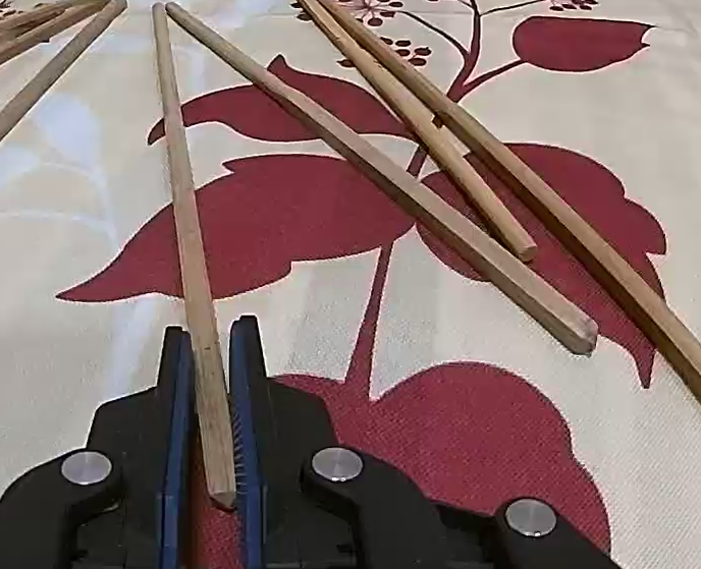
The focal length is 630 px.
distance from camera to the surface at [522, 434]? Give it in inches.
About 4.8 in
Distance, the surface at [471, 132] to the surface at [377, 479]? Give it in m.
About 0.132 m
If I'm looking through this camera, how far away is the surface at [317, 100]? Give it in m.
About 0.209 m
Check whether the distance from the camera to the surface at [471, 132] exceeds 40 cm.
No
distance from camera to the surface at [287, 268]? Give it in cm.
About 15.3 cm
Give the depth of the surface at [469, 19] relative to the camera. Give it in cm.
About 25.6 cm
